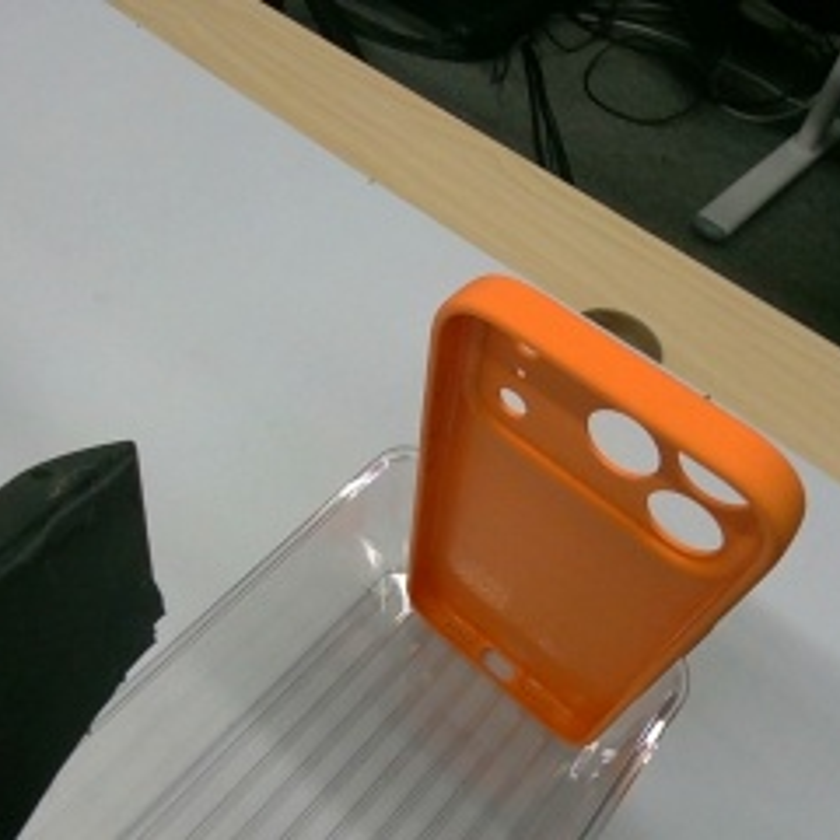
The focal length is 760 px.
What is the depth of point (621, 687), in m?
0.205
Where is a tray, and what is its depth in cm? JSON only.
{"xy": [309, 726], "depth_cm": 23.8}
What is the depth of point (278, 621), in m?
0.257
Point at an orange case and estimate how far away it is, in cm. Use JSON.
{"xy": [572, 586], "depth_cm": 19.3}
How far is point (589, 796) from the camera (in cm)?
23.3
